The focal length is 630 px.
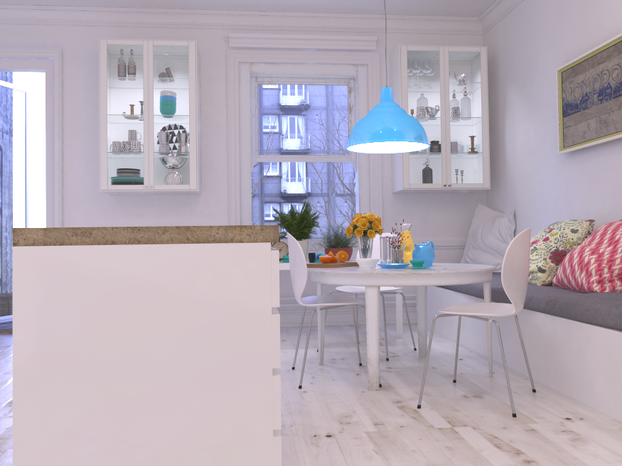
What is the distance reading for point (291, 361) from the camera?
4186 millimetres

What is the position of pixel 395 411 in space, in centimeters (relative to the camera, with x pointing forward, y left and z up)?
(293, -39, -83)

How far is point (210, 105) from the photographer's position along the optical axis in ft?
19.2

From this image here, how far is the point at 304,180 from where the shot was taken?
9.28 m

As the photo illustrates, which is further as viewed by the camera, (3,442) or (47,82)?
(47,82)

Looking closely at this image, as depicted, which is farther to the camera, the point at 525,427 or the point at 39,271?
the point at 525,427

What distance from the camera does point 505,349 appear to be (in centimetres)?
391

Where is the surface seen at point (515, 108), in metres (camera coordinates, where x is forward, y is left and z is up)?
(5.42, -1.78, 1.08)

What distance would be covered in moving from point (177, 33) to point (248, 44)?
671 millimetres

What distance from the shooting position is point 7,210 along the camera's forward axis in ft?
21.0

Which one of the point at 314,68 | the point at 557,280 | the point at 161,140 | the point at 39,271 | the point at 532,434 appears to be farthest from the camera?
the point at 314,68

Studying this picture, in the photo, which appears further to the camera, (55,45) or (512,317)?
(55,45)

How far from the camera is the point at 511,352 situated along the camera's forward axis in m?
3.82

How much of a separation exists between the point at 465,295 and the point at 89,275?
3.48 metres

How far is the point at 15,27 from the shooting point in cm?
567

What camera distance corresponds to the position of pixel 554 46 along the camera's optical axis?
4.71 m

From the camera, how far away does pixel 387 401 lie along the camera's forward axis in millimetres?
3126

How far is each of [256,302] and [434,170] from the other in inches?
169

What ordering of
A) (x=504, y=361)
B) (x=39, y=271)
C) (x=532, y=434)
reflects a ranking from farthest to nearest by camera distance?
(x=504, y=361) > (x=532, y=434) > (x=39, y=271)

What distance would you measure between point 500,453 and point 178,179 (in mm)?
3801

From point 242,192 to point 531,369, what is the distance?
3219 mm

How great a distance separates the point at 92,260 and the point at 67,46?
4.80m

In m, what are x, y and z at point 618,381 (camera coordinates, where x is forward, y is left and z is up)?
(2.72, -1.33, -0.64)
